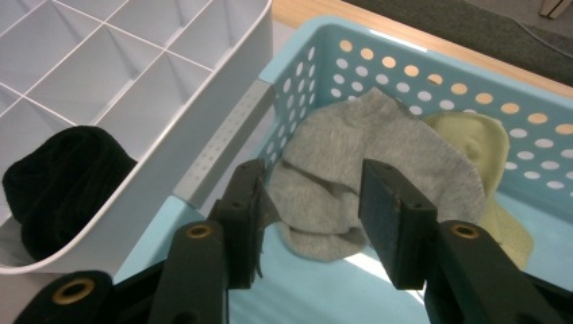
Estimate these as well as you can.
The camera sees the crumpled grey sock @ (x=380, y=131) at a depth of 8.3 in.
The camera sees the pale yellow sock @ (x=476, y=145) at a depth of 7.3 in.
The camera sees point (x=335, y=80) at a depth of 8.8 in.
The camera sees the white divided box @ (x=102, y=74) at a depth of 9.6 in.
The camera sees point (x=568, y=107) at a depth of 6.1 in.
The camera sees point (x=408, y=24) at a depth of 46.4 in.
